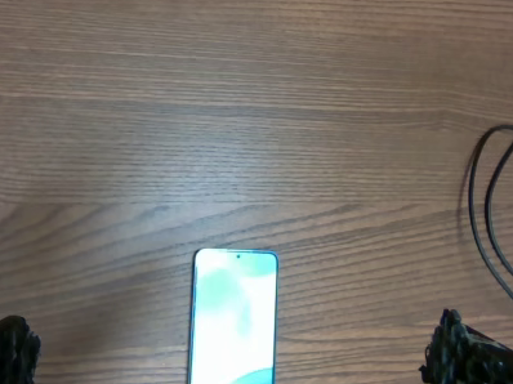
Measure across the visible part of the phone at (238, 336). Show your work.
Physical span ≈ 7.4 cm
Opposite edges: (190, 335), (274, 338)
Apparent span = √((274 − 190)² + (338 − 335)²) = 84 px
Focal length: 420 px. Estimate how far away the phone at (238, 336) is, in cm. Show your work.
Distance from the camera = focal length × physical span / apparent span = 420 × 7.4 / 84 = 37.0 cm
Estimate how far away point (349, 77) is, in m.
0.43
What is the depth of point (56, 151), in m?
0.35
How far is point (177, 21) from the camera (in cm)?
38.8
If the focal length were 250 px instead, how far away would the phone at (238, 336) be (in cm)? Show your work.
Distance from the camera = focal length × physical span / apparent span = 250 × 7.4 / 84 = 22.0 cm
